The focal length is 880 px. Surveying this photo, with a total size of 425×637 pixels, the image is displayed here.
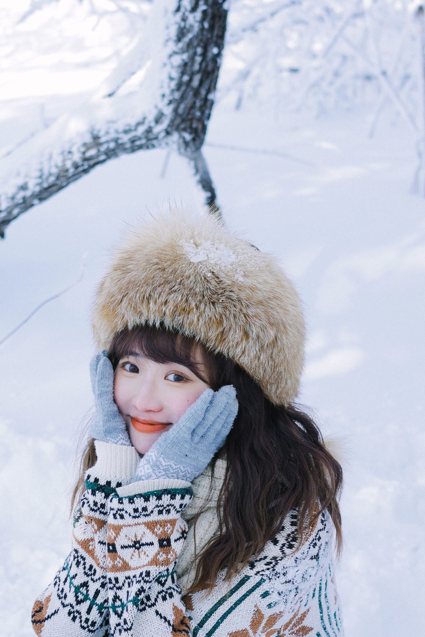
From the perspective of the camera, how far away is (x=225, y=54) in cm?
701

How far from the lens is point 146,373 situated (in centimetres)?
162

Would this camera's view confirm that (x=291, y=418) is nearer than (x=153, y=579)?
No

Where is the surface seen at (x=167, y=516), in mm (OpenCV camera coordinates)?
(-76, 331, 1453)

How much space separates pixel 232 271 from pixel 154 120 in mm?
1538

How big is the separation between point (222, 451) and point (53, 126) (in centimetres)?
198

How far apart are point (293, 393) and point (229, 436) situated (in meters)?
0.18

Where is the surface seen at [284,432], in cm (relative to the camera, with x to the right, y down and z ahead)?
(13, 21, 162)

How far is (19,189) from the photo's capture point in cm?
314

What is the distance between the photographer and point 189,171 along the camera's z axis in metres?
4.80

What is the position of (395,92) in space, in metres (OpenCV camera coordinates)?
(1.07, -1.34, 5.42)

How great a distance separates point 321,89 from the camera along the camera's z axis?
619cm

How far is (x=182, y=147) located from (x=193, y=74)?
26 centimetres

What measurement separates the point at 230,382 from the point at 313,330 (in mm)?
1881

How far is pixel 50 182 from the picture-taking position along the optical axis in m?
3.15

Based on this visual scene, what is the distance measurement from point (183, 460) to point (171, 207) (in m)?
0.60

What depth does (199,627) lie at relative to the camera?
57.3 inches

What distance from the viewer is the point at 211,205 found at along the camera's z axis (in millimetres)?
3336

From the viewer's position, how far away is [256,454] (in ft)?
5.15

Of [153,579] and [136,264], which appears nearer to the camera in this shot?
[153,579]
